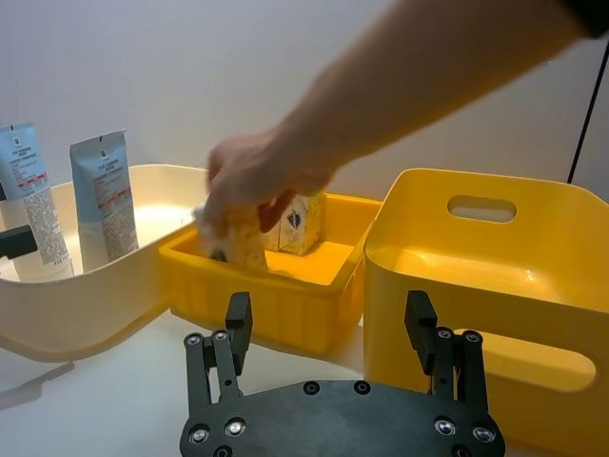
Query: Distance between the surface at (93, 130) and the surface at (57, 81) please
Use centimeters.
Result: 10.0 centimeters
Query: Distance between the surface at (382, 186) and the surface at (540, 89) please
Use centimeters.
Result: 20.8 centimeters
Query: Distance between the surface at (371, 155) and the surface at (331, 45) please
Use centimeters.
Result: 14.8 centimeters
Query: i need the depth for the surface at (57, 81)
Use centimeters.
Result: 63.8 centimeters from the camera.
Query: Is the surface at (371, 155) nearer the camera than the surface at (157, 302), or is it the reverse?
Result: That's the surface at (157, 302).
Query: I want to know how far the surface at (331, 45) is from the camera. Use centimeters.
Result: 46.8 centimeters.
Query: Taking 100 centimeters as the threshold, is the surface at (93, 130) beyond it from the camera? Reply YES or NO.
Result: NO
